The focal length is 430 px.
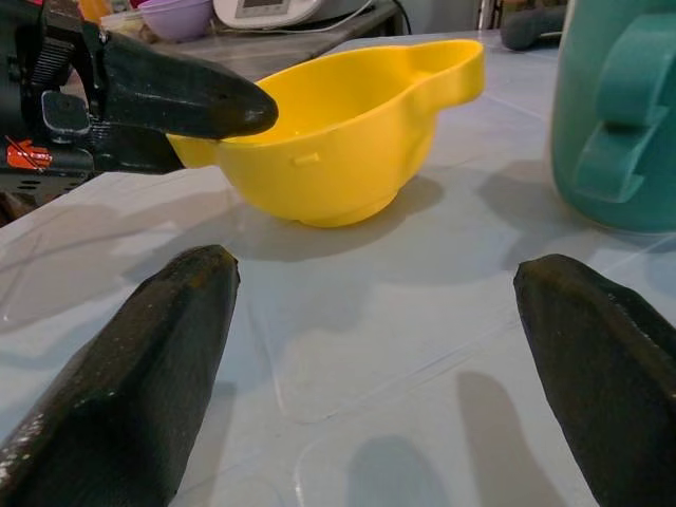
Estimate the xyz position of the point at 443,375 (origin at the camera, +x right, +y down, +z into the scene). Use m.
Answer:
(0.033, 0.040, 0.136)

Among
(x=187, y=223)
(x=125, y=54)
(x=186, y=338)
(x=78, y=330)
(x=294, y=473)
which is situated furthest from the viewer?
(x=187, y=223)

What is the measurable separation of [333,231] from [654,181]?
13.2 cm

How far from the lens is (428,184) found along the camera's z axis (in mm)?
243

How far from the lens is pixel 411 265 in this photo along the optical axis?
0.18 meters

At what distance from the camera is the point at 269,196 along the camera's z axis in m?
0.18

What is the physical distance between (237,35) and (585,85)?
2.731 ft

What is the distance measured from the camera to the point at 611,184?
0.461 feet

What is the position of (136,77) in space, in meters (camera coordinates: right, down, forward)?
(-0.067, -0.057, 0.144)

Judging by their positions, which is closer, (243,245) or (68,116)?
(68,116)

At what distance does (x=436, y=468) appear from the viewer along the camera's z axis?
0.370 feet

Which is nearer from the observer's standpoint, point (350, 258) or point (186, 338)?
point (186, 338)

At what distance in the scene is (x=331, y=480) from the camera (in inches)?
4.49

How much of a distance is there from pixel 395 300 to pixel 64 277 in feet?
0.54

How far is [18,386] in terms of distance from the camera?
6.14 inches

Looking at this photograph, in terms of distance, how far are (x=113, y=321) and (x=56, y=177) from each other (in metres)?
0.12

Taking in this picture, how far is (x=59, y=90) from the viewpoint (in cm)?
14.3

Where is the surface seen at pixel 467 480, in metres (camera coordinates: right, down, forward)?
(0.033, 0.059, 0.110)

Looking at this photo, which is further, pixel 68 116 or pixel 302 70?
pixel 302 70

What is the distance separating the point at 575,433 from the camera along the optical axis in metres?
0.08

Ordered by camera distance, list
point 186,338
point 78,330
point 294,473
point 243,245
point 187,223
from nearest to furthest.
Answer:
point 186,338, point 294,473, point 78,330, point 243,245, point 187,223

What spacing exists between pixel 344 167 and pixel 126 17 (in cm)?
96.0

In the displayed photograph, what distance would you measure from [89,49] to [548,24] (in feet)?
1.51
